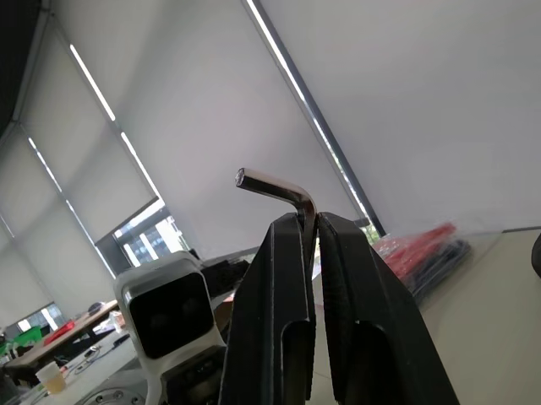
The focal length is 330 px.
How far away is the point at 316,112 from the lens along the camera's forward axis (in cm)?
110.8

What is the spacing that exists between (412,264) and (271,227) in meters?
0.544

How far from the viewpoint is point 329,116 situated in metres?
1.078

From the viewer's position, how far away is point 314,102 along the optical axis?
1098 mm

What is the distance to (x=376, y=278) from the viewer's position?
6.7cm

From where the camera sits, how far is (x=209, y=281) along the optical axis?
0.656 ft

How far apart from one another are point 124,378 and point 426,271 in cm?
49.2

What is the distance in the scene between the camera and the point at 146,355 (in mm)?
182

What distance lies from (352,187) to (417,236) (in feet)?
1.853

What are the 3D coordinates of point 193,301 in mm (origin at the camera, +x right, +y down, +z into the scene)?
(-42, 56, 188)

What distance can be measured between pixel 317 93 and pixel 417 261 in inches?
27.07

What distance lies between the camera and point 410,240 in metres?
0.617

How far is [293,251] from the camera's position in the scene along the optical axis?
75mm

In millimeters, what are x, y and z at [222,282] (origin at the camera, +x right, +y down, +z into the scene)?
(-27, 49, 205)

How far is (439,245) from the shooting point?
1.950 feet

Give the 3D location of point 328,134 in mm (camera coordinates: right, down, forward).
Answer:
(206, -227, 1123)
